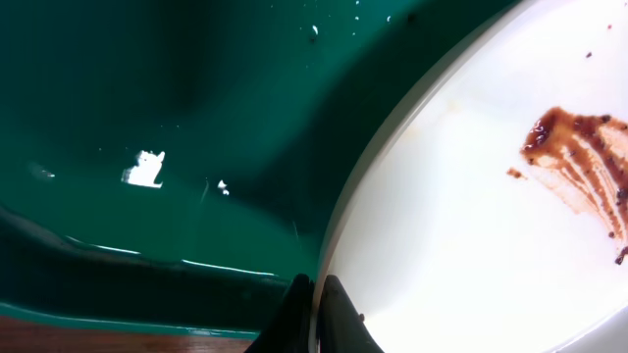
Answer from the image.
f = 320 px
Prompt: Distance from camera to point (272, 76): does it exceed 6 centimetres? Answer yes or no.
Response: Yes

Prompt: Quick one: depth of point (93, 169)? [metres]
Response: The camera is separated from point (93, 169) by 0.084 metres.

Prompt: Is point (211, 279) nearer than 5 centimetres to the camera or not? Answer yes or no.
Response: No

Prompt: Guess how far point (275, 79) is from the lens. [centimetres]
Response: The range from the camera to point (275, 79) is 8.2 centimetres.

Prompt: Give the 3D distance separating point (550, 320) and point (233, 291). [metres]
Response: Going straight from point (550, 320) to point (233, 291) covers 0.147 metres.

